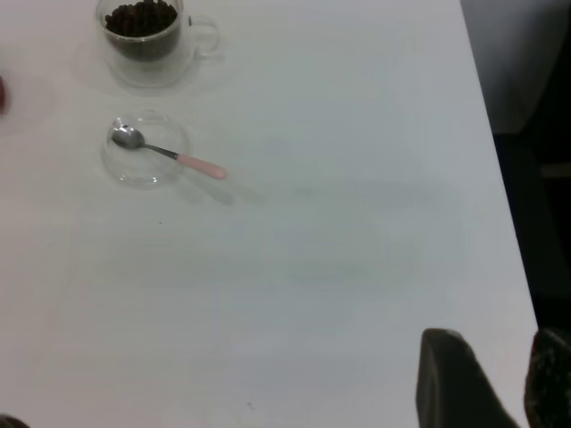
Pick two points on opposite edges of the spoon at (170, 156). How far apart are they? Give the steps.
Physical span ~ 12.4 cm
Edge pixels: (112, 130), (220, 179)
Apparent span = sqrt((220 - 112)**2 + (179 - 130)**2) = 119 px
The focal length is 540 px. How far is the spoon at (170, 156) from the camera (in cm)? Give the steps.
Depth = focal length * physical span / apparent span = 540 * 12.4 / 119 = 56.3 cm
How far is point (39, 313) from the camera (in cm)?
46.8
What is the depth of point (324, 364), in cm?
45.4
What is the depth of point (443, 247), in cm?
50.8
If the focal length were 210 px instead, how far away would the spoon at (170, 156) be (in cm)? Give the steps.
Depth = focal length * physical span / apparent span = 210 * 12.4 / 119 = 21.9 cm
